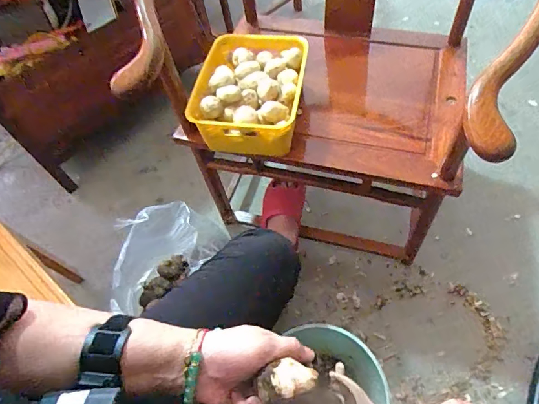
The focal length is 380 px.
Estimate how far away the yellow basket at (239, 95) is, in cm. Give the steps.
Edges: (189, 95), (301, 95)
Actual size: about 22.3 cm
Size in the image = 301 - 189 = 112 px
Distance = focal length * actual size / size in the image = 380 * 22.3 / 112 = 75.7 cm
